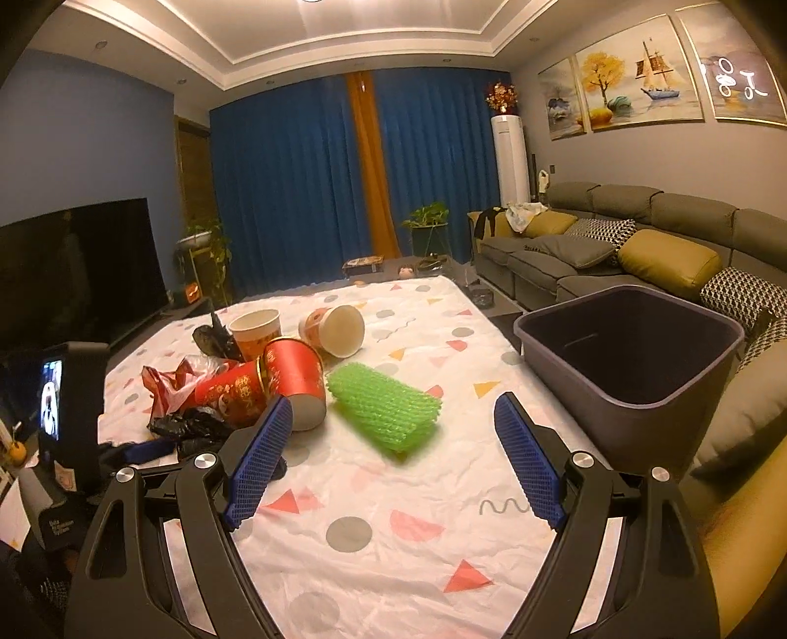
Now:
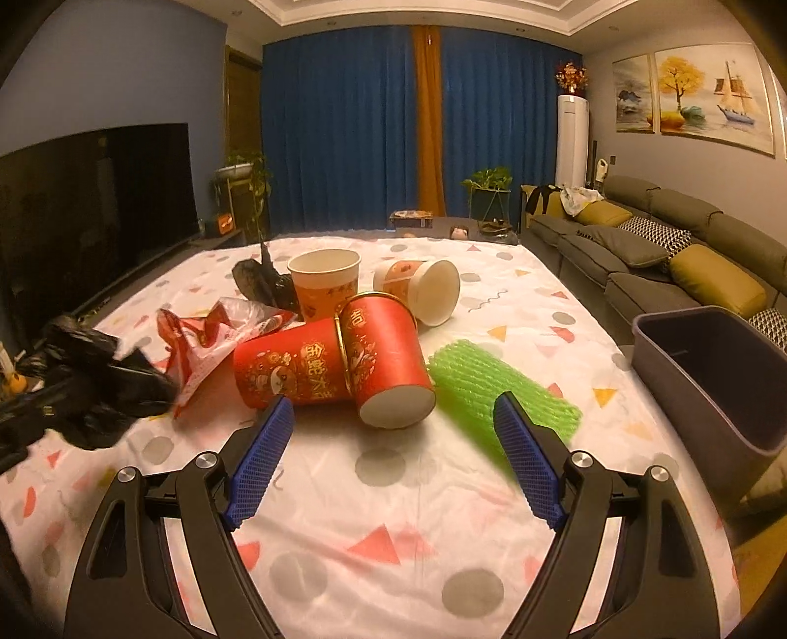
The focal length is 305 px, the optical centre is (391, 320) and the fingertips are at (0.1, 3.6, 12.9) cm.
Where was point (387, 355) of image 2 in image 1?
[287, 378]
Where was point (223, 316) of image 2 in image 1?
[188, 368]
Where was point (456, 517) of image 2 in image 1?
[341, 483]
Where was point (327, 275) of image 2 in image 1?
[255, 330]
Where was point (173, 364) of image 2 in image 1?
[155, 407]
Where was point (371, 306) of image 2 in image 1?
[278, 347]
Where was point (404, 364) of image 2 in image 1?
[298, 383]
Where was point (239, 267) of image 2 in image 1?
[197, 332]
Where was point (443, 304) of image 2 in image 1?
[351, 339]
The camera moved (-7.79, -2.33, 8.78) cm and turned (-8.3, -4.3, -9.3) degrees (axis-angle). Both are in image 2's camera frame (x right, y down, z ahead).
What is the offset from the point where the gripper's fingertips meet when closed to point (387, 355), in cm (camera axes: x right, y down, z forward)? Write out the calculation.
Same point in image 1: (287, 378)
Lens distortion: too large to triangulate
Depth ≈ 19.0 cm
Right of the camera = (x − centre x) × depth / focal length = (387 − 391) × 19.0 / 305 = -0.2 cm
Down from the camera = (y − centre y) × depth / focal length = (355 − 320) × 19.0 / 305 = 2.2 cm
Offset = (right, down, depth) − fingertips = (-0.2, 2.2, 19.0) − (0.1, 3.6, 12.9) = (-0.3, -1.4, 6.1) cm
Would the fingertips close on that exact spot? no
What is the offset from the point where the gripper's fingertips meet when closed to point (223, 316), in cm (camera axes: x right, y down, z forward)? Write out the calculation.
Same point in image 1: (188, 368)
Lens distortion: too large to triangulate
Depth ≈ 25.2 cm
Right of the camera ≈ -15.6 cm
Down from the camera ≈ -0.4 cm
Offset = (right, down, depth) − fingertips = (-15.6, -0.4, 25.2) − (0.1, 3.6, 12.9) = (-15.7, -4.0, 12.3) cm
Would the fingertips close on that exact spot? no
